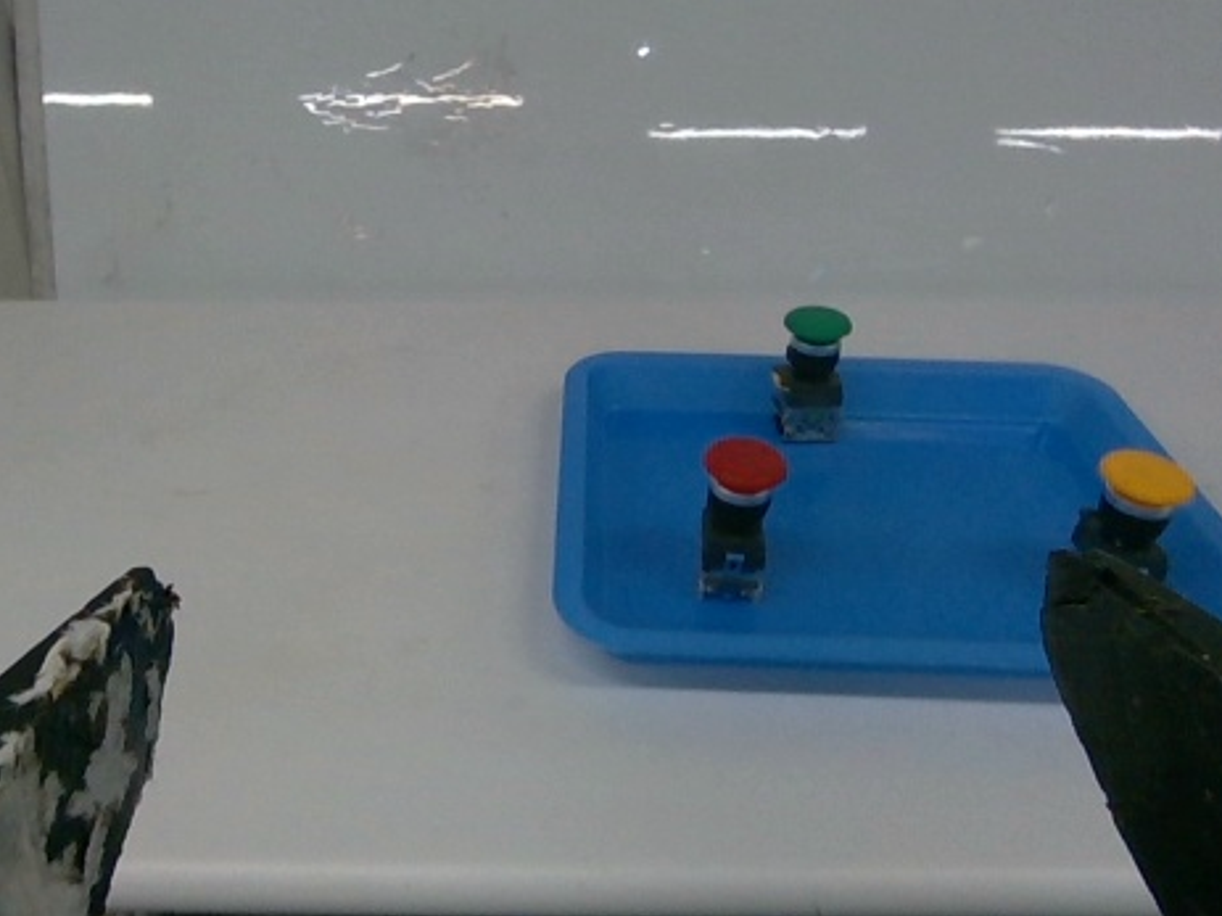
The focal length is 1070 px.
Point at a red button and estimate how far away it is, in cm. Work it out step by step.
Position in the image: (745, 465)
Opposite edges: (706, 467), (785, 467)
Apparent span = 785 − 706 = 79 px
True span ≈ 3.6 cm
Depth = focal length × true span / apparent span = 1070 × 3.6 / 79 = 48.8 cm
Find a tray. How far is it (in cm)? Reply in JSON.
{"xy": [985, 479], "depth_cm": 59.7}
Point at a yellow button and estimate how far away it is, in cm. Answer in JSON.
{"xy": [1144, 479], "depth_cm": 47.3}
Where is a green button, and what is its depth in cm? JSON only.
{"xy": [814, 323], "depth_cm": 60.0}
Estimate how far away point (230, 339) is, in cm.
76.0
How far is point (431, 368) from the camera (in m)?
0.72
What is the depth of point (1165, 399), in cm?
67.6
